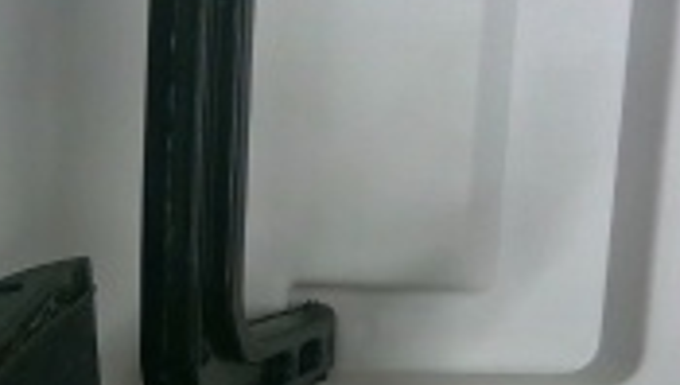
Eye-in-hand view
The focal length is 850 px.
### Please report the distance between the lens and the spot at (503, 91).
a: 25.3 cm
b: 13.9 cm
b

### What is the distance between the spot at (110, 161) and the spot at (17, 106), measured point to point?
1.5 cm.

### Are the camera and the spot at (1, 75) separated by more than 6 cm?
a: Yes
b: No
a

### Let me know whether the spot at (29, 219) is farther from the camera than 16 cm.
a: Yes
b: No
b

### Along the viewing direction, how far away is the spot at (110, 161)?
a: 7.4 cm
b: 12.5 cm
b

### What distance separates the spot at (666, 239) from the spot at (29, 219)?
a: 21.7 cm
b: 10.1 cm
b

